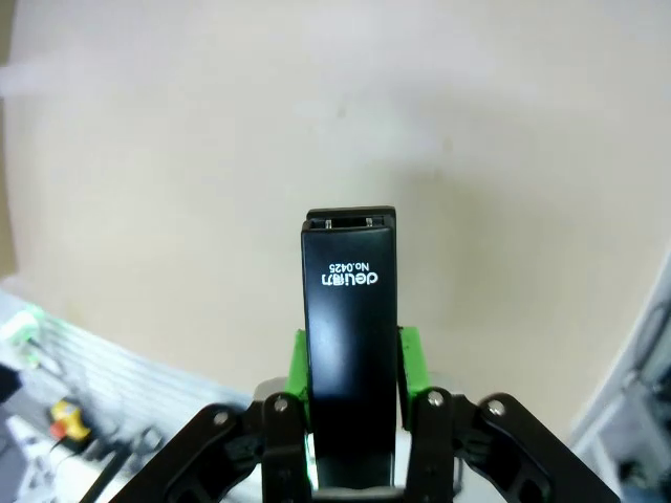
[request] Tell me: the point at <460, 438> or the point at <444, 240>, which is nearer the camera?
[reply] The point at <460, 438>.
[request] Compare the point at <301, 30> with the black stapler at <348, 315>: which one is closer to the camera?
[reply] The black stapler at <348, 315>.
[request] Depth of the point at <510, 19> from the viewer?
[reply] 0.211 meters.
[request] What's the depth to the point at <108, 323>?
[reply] 0.395 meters.
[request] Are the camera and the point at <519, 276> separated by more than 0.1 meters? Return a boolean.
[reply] True
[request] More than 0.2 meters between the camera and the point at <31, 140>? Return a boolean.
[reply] True
